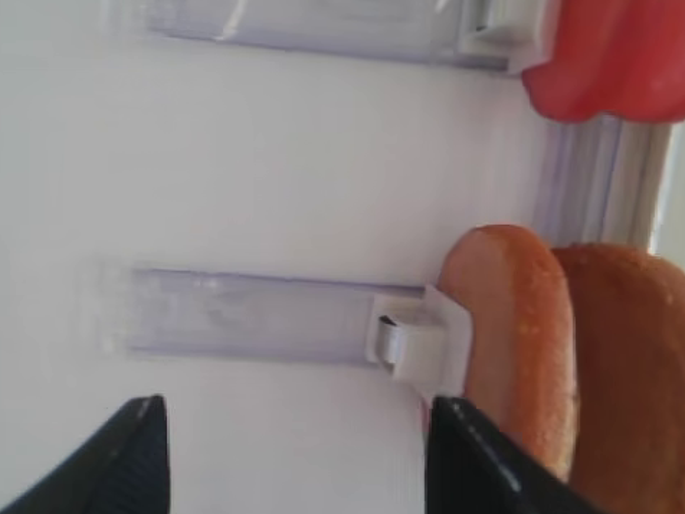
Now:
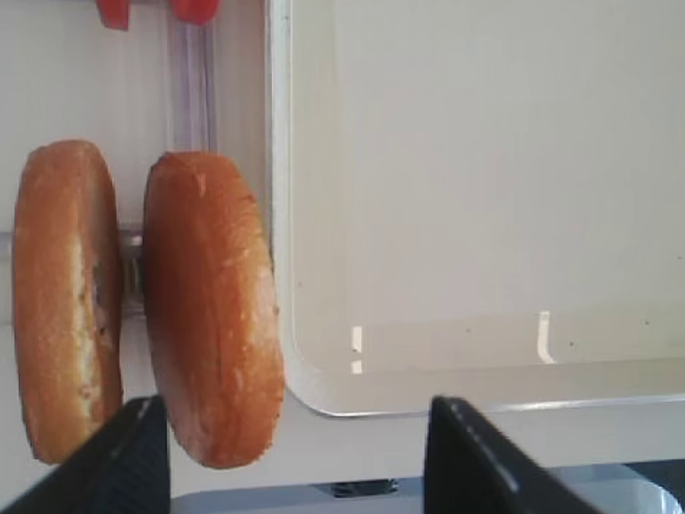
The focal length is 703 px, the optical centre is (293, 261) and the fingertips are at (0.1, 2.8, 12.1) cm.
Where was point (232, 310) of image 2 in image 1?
out of view
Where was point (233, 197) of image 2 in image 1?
out of view
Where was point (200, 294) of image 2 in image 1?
[660, 399]
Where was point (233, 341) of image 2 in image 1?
out of view
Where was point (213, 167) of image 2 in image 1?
[668, 273]
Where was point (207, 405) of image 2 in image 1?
[645, 501]
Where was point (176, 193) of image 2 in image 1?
[618, 292]
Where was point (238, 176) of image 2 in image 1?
out of view
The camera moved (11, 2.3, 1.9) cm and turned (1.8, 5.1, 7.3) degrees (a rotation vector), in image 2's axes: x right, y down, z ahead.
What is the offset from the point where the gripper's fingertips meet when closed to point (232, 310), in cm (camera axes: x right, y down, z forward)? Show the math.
In image 1: out of view, so can't triangulate
Estimated depth ≈ 17.3 cm
Right of the camera = (x - centre x) · depth / focal length = (232 - 293) · 17.3 / 703 = -1.5 cm
Down from the camera = (y - centre y) · depth / focal length = (310 - 261) · 17.3 / 703 = 1.2 cm
Offset = (right, down, depth) - fingertips = (-1.5, 1.2, 17.3) - (0.1, 2.8, 12.1) = (-1.6, -1.6, 5.2) cm
Between the fingers? no
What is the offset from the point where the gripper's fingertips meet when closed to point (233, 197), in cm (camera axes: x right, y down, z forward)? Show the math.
In image 1: out of view, so can't triangulate
Estimated depth ≈ 18.4 cm
Right of the camera = (x - centre x) · depth / focal length = (233 - 293) · 18.4 / 703 = -1.6 cm
Down from the camera = (y - centre y) · depth / focal length = (197 - 261) · 18.4 / 703 = -1.7 cm
Offset = (right, down, depth) - fingertips = (-1.6, -1.7, 18.4) - (0.1, 2.8, 12.1) = (-1.7, -4.5, 6.3) cm
Between the fingers? no
